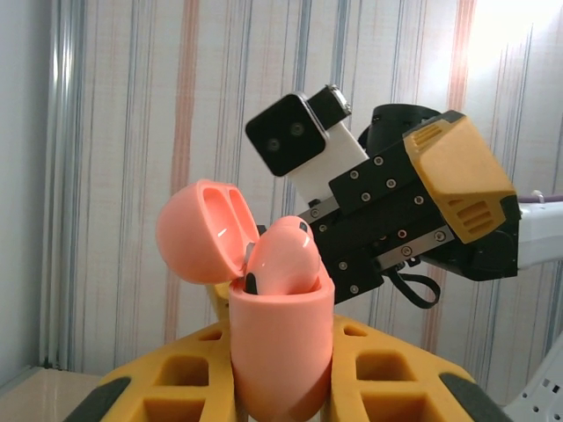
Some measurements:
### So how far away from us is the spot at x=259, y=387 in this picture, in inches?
~2.5 inches

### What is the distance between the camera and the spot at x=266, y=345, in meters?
~0.061 meters

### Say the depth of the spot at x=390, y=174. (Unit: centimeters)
~19.5 centimeters

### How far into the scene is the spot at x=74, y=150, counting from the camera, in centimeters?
~71.0 centimeters

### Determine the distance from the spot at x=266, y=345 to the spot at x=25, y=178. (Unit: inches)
~32.5 inches

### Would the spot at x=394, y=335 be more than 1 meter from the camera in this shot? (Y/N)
N

